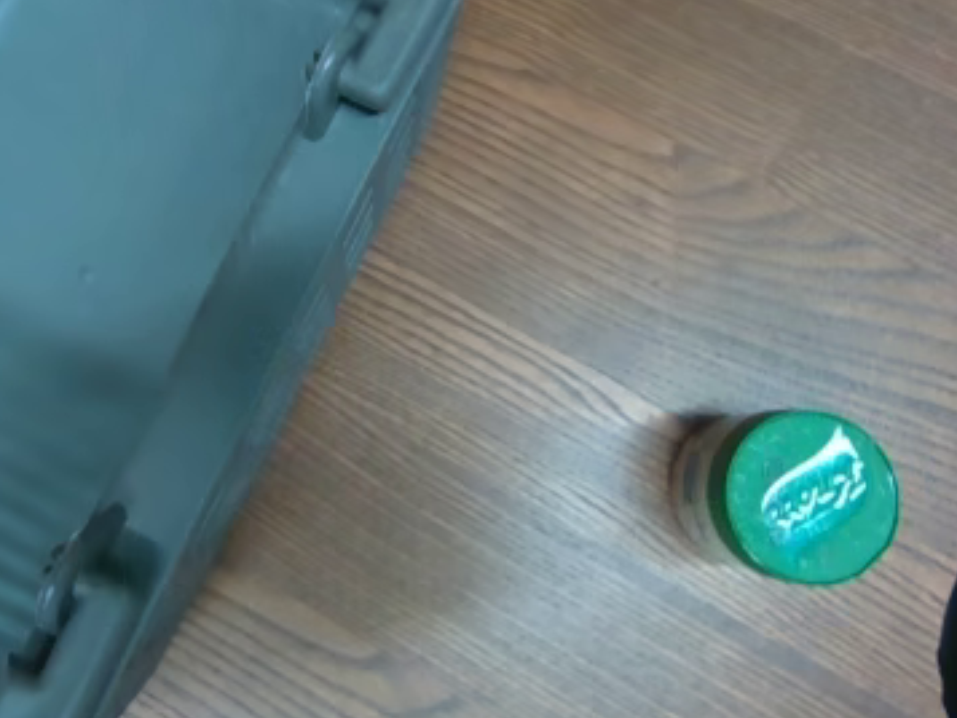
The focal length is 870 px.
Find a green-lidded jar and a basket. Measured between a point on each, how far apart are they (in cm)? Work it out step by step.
Green-lidded jar: at (781, 472), depth ≈ 32.6 cm
Basket: at (6, 57), depth ≈ 44.4 cm
Gap across the image ≈ 39.6 cm
Depth gap = 44.4 - 32.6 = 11.8 cm
Total distance = √(gap across the image² + depth gap²) = √(39.6² + 11.8²) = 41.3 cm
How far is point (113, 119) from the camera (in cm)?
43.7
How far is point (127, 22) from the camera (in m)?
0.447
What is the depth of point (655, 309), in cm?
42.5
